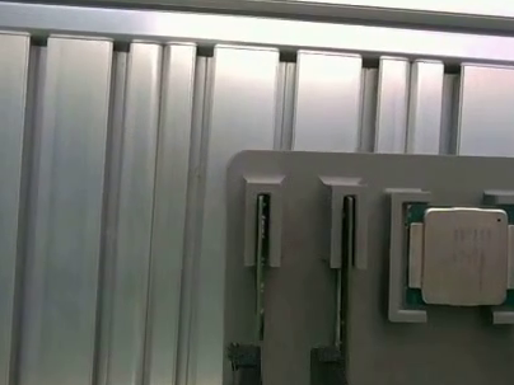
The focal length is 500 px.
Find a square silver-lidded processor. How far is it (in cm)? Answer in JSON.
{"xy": [463, 238], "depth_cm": 22.0}
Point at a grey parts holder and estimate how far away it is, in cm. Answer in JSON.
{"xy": [500, 361], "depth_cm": 23.3}
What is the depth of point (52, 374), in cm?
23.6
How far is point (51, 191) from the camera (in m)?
0.237
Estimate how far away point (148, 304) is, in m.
0.238
